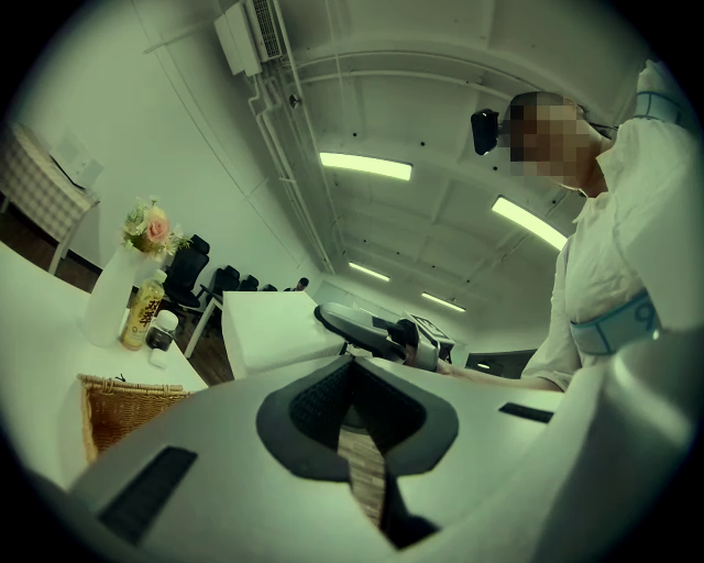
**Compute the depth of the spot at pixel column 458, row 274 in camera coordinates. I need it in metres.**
about 4.04 meters

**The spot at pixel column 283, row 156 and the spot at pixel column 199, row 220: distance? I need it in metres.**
about 1.48 meters

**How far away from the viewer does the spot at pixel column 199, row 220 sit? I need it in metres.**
about 1.76 meters

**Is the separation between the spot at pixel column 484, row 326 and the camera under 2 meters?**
no

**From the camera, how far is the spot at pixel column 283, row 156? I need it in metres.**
about 1.98 meters

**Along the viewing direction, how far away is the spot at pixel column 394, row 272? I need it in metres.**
about 5.26 meters

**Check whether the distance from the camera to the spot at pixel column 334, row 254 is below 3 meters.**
no

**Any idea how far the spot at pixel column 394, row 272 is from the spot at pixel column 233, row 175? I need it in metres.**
about 4.75 meters

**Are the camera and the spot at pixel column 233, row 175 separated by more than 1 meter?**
yes

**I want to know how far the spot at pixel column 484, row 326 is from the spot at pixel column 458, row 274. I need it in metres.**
about 1.98 meters

